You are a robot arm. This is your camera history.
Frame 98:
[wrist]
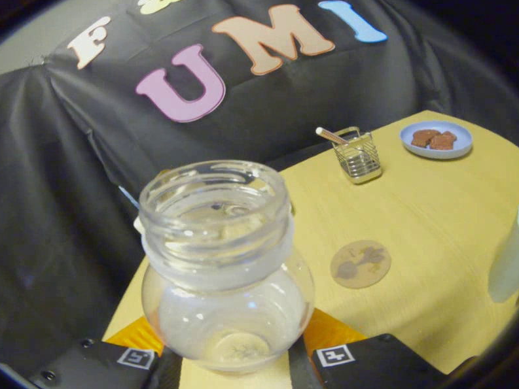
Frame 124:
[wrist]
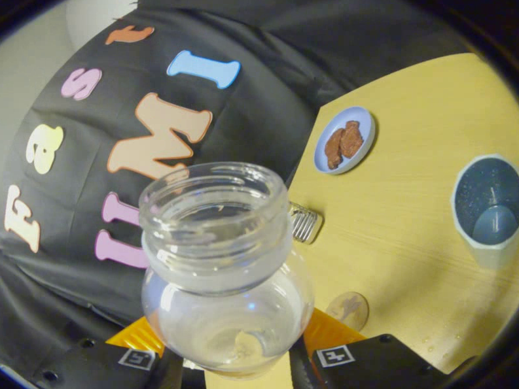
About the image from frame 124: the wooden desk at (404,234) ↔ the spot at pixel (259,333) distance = 26.3 centimeters
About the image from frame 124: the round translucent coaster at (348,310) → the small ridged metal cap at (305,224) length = 20.5 centimeters
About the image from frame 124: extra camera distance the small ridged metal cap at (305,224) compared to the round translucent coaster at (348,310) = 16.5 centimeters
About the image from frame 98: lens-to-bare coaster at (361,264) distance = 24.0 centimeters
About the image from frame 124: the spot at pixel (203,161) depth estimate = 70.8 centimeters
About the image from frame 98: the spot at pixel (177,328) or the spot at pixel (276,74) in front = the spot at pixel (177,328)
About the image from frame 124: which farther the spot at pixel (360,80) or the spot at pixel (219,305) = the spot at pixel (360,80)
